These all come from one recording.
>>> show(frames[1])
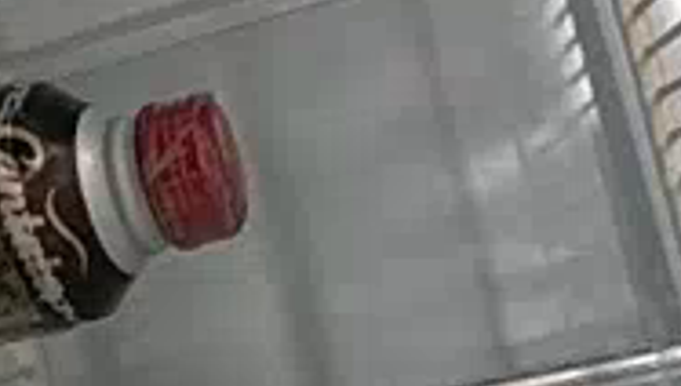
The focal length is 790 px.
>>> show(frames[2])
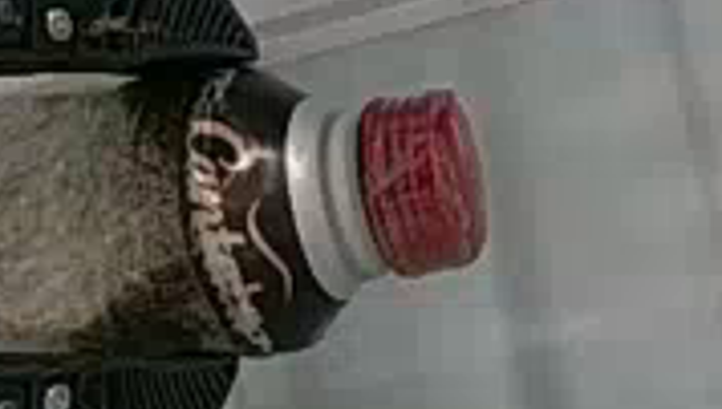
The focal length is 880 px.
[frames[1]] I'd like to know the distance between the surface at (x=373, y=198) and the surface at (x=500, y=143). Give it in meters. 0.058 m
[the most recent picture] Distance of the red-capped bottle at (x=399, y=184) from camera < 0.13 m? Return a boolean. false
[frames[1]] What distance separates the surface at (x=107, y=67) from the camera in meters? 0.356 m
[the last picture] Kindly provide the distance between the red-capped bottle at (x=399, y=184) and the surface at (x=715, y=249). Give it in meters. 0.177 m
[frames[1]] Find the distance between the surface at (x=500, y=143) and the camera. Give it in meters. 0.340 m
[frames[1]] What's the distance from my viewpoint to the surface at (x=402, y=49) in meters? 0.346 m
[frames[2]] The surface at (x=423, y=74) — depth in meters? 0.350 m
